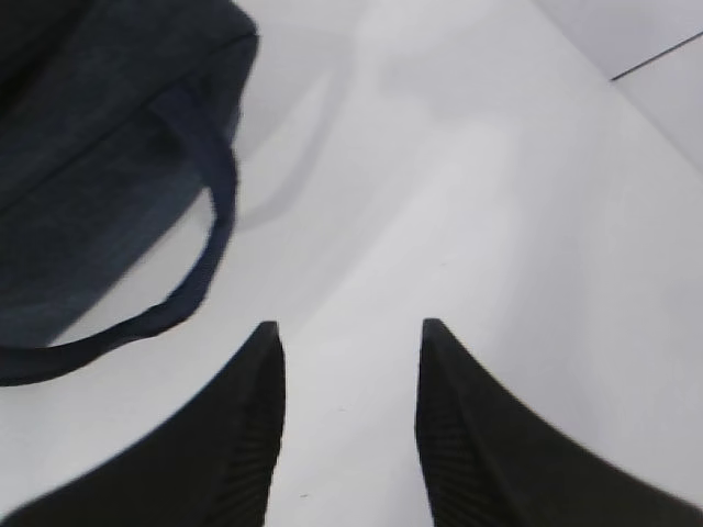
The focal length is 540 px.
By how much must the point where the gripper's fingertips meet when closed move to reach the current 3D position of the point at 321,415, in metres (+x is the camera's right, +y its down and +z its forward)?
(-0.023, 0.099, 0.270)

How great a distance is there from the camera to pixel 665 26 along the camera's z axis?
0.377 metres

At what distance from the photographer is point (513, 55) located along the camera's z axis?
18.28 inches

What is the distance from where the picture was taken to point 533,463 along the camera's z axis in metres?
0.068

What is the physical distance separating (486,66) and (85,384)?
385 millimetres

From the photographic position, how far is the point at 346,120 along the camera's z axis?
415 millimetres

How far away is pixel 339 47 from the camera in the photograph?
41.7 cm

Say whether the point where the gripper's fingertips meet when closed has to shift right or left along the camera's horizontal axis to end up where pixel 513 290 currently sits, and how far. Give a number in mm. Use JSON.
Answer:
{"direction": "right", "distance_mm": 134}

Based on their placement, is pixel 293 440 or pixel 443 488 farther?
pixel 293 440

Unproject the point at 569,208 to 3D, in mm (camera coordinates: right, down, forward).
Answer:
(184, -30, 464)

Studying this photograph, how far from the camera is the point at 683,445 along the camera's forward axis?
480mm

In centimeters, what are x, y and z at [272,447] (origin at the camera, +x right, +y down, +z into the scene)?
(-1.6, 4.0, 10.6)

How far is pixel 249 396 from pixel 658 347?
484mm

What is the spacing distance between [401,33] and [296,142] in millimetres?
127

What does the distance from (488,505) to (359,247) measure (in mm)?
346

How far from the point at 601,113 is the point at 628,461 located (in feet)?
0.978

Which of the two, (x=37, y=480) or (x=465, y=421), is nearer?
(x=465, y=421)

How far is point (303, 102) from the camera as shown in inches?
15.98

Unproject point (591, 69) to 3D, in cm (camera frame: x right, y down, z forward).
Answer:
(20.8, -15.2, 47.6)

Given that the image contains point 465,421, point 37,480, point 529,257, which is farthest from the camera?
point 529,257

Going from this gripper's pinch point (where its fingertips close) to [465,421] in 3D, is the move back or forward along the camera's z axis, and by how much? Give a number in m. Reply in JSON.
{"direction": "back", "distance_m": 0.042}

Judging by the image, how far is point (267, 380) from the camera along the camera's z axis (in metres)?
0.097

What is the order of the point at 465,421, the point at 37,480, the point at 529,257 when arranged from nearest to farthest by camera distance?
1. the point at 465,421
2. the point at 37,480
3. the point at 529,257

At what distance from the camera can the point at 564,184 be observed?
0.469 metres

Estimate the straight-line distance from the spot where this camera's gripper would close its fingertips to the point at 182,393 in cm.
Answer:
27.8

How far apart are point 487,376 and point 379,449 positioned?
33.9cm
